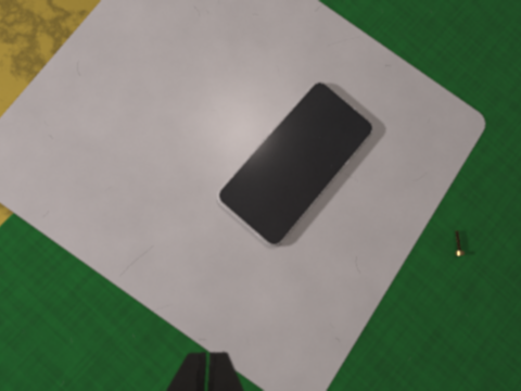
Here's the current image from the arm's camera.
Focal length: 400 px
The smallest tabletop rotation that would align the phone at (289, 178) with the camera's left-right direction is 50 degrees.
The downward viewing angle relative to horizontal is 79 degrees.
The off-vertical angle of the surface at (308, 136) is 90 degrees.
